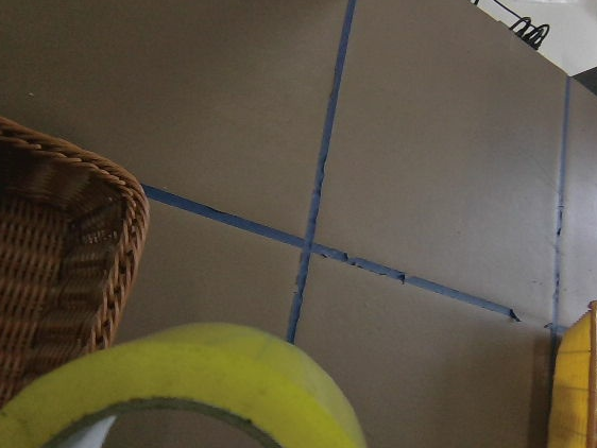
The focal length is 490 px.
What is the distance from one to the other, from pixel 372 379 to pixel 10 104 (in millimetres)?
402

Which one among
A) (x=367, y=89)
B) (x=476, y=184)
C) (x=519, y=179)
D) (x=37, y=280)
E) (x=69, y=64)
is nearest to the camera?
(x=37, y=280)

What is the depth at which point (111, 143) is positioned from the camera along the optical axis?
40.7cm

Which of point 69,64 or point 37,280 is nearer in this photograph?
point 37,280

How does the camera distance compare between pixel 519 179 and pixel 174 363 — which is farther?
pixel 519 179

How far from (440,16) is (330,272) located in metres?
0.373

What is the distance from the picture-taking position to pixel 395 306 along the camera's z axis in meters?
0.530

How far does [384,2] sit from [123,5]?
0.994 ft

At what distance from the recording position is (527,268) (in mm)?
648

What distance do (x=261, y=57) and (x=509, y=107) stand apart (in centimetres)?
37.7

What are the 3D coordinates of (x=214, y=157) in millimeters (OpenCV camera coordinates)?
(-76, -60, 450)

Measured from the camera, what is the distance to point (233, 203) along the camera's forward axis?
45.3 cm

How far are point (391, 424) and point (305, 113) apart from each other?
1.090ft

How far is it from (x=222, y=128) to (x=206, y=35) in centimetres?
8.9

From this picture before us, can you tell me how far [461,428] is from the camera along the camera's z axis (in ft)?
1.807

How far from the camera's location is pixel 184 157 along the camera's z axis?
1.430ft

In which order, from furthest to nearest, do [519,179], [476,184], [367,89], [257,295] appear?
[519,179] > [476,184] > [367,89] > [257,295]

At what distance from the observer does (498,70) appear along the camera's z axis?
2.215 feet

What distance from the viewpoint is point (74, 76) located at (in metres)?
0.400

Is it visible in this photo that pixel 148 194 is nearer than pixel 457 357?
Yes

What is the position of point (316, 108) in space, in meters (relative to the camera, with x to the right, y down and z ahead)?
(0.018, -0.119, 0.513)

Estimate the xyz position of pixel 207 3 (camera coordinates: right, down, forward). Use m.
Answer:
(-0.085, -0.206, 0.467)

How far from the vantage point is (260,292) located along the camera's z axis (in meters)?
0.453
